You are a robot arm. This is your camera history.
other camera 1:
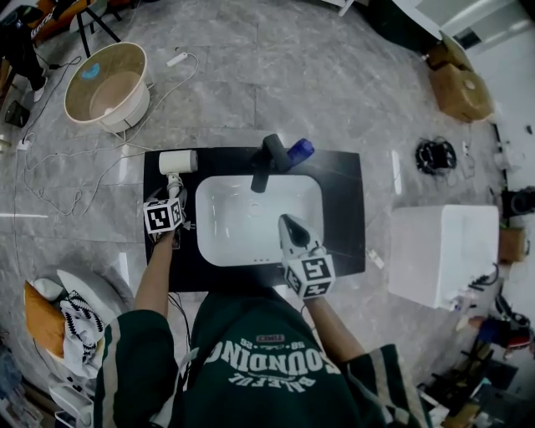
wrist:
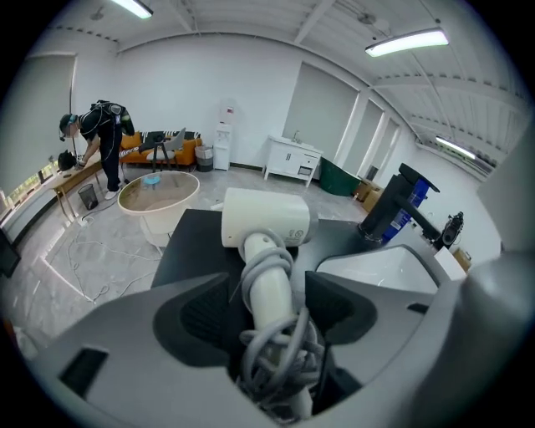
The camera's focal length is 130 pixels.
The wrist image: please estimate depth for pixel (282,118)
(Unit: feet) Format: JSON {"result_ft": 6.4}
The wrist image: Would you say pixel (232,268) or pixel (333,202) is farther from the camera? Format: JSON {"result": "pixel (333,202)"}
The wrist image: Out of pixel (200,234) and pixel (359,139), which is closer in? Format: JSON {"result": "pixel (200,234)"}
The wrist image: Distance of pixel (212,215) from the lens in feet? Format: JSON {"result_ft": 0.6}
